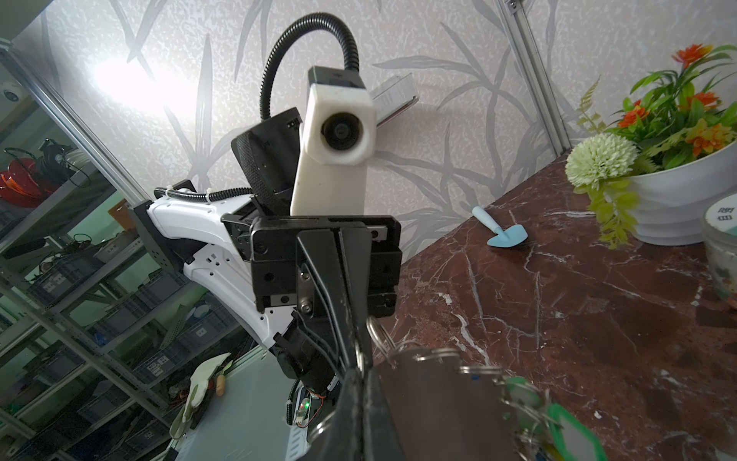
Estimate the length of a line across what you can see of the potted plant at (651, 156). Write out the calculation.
Real span ≈ 19.9 cm
Opposite edges: (651, 72), (651, 242)
Apparent span = 242 − 72 = 170 px
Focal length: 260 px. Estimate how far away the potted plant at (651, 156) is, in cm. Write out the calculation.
Depth = focal length × real span / apparent span = 260 × 19.9 / 170 = 30.4 cm
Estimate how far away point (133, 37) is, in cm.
60.5
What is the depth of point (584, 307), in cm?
34.3
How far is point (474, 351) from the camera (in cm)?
38.8
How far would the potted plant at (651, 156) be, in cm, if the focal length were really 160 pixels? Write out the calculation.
Depth = focal length × real span / apparent span = 160 × 19.9 / 170 = 18.7 cm
